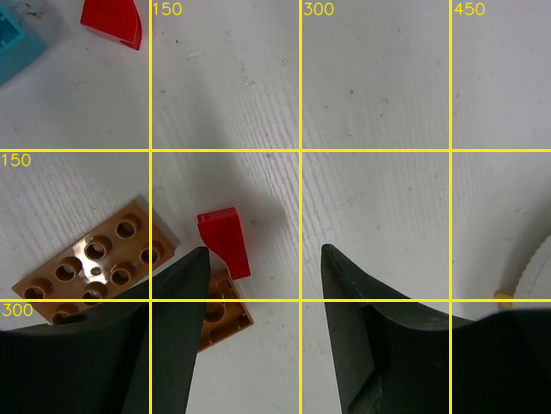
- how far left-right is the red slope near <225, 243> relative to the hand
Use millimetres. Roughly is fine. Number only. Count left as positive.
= +19
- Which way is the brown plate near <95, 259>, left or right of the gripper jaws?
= left
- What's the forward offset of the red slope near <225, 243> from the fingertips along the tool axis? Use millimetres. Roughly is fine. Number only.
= 9
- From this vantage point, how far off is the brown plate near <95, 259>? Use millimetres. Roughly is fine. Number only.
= 147
